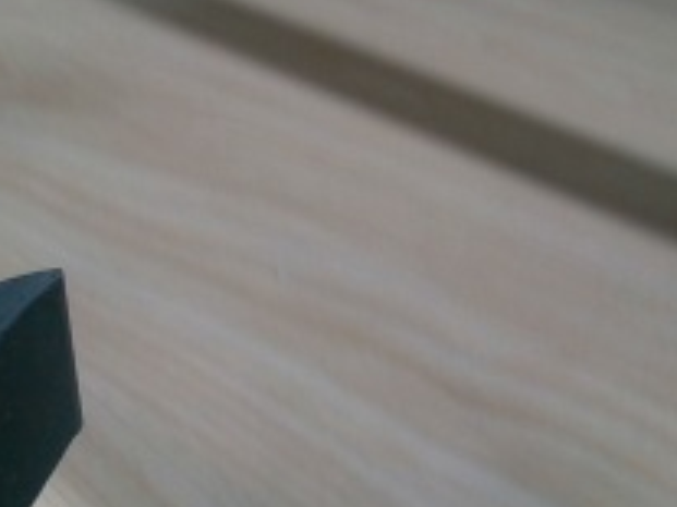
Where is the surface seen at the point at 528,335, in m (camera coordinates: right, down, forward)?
(0.052, 0.022, 0.195)

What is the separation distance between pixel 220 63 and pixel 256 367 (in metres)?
0.154

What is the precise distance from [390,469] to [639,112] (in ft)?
0.613

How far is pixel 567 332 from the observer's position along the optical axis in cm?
19.6

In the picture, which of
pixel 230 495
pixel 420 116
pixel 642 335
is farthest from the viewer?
pixel 420 116

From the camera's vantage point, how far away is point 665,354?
0.190 m

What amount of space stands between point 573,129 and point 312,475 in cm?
17.2

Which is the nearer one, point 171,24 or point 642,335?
point 642,335

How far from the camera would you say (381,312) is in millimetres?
201

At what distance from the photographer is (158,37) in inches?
12.07

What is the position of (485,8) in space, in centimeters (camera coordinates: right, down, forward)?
(7.0, -11.7, 33.8)

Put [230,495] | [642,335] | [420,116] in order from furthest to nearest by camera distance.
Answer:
[420,116]
[642,335]
[230,495]

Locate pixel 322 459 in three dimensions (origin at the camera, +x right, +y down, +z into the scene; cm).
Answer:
(-0.4, 4.8, 16.6)

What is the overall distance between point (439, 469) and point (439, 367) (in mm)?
30

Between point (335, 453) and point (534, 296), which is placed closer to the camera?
point (335, 453)

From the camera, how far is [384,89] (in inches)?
11.14

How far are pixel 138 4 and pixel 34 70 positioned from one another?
0.219ft

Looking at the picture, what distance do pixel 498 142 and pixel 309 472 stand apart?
0.148 m

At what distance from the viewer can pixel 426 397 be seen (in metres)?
0.179

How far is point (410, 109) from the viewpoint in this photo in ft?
0.897

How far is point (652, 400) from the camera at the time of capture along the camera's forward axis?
0.180 metres

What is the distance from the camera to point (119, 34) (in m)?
0.307
